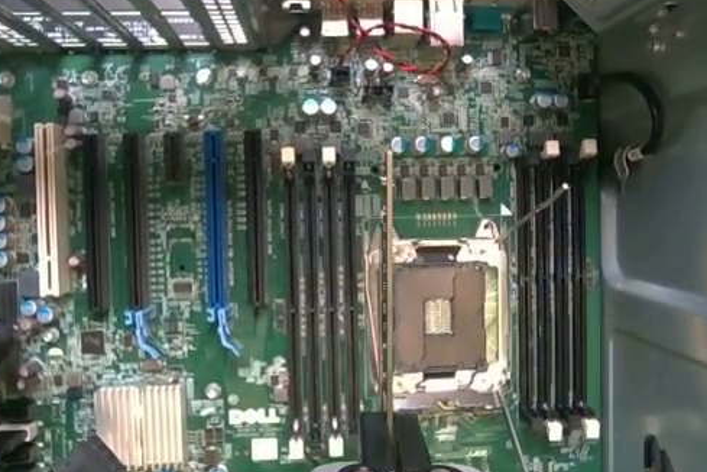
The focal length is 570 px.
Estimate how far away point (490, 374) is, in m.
0.311
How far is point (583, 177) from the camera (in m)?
0.312
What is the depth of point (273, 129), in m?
0.305
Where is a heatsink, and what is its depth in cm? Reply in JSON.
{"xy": [140, 420], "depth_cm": 29.6}
